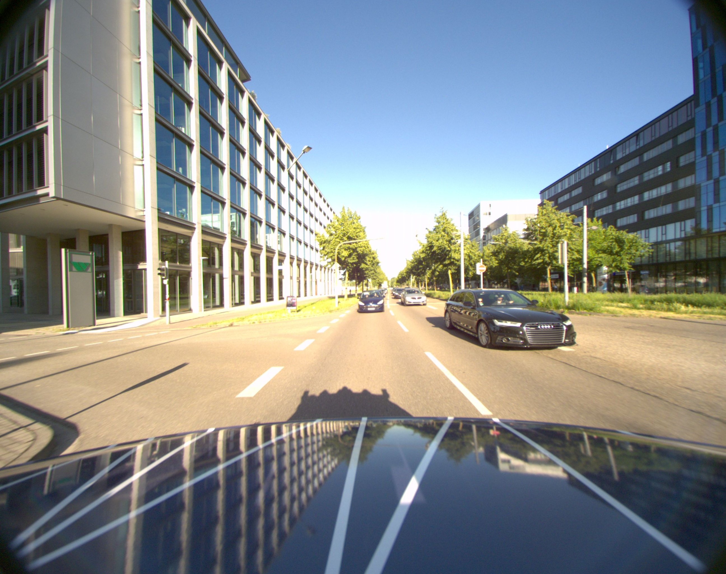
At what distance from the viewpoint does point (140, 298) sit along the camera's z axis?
23484 mm

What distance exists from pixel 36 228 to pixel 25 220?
2.88 m

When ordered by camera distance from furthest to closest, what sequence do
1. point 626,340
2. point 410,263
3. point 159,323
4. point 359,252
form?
1. point 410,263
2. point 359,252
3. point 159,323
4. point 626,340

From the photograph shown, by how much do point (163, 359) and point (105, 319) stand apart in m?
17.0

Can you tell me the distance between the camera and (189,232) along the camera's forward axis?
21110mm

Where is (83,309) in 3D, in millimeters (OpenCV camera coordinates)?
(-14894, 1033, 13530)

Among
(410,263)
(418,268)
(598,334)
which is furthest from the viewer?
(410,263)

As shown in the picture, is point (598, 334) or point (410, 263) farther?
point (410, 263)

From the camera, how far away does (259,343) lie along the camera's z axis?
8306 millimetres

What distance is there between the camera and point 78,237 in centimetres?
1985

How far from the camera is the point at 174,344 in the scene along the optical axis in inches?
346

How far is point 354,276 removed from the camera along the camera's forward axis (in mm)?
50362

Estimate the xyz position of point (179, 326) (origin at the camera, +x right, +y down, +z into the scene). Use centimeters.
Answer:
(-1015, 200, 1400)

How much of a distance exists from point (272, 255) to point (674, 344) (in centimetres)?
3735

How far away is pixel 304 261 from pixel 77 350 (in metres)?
40.3

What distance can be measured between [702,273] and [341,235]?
1967 inches

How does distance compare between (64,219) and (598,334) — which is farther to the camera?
(64,219)

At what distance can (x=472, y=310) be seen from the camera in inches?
291

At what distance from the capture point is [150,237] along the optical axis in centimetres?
1721

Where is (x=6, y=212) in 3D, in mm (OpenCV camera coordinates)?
(-21553, -4628, 15356)

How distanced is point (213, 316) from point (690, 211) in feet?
204

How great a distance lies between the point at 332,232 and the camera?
28886 millimetres

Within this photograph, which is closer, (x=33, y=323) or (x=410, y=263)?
(x=33, y=323)
